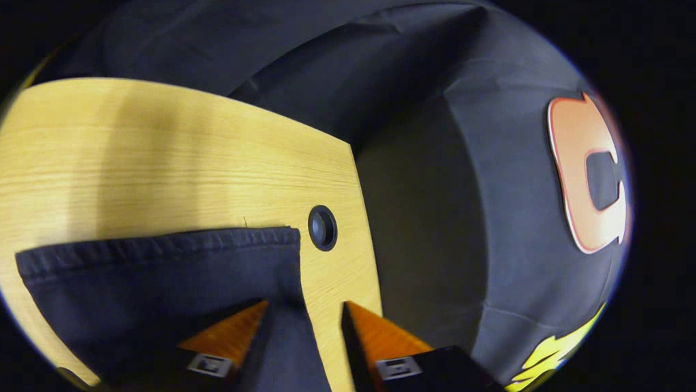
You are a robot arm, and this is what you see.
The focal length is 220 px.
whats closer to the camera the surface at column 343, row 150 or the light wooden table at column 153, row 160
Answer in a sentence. The light wooden table at column 153, row 160 is the nearer one.
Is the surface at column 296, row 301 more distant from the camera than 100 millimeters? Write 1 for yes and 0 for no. 1
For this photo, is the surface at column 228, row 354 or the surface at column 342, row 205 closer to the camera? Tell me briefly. the surface at column 228, row 354
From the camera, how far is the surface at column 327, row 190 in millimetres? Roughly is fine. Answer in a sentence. The camera is 254 millimeters from the surface at column 327, row 190.
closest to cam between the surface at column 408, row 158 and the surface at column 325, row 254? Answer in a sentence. The surface at column 325, row 254 is in front.
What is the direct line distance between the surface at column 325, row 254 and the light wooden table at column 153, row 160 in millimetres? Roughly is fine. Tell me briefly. About 183 millimeters.
